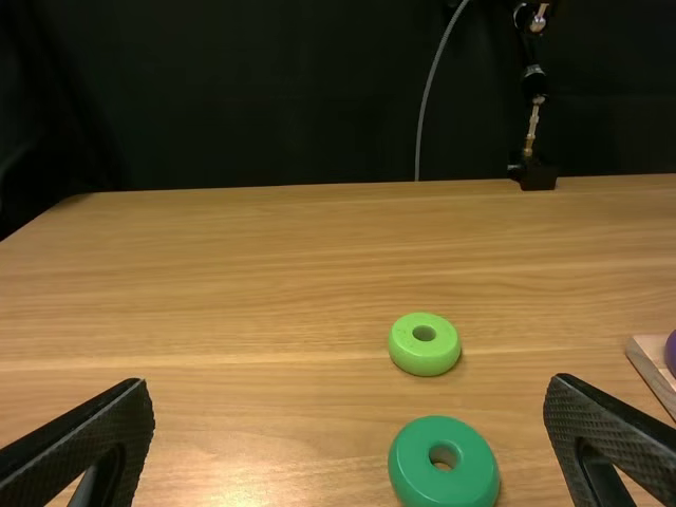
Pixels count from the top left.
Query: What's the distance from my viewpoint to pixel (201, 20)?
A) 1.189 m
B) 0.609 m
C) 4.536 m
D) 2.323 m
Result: B
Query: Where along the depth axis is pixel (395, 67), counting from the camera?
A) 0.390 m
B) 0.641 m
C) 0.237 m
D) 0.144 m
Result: B
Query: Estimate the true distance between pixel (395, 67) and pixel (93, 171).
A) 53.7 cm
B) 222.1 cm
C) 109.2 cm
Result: A
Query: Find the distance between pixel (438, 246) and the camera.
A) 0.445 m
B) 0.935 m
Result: A
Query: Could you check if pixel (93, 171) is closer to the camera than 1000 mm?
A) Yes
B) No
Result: A
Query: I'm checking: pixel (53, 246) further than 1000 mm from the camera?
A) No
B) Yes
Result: A
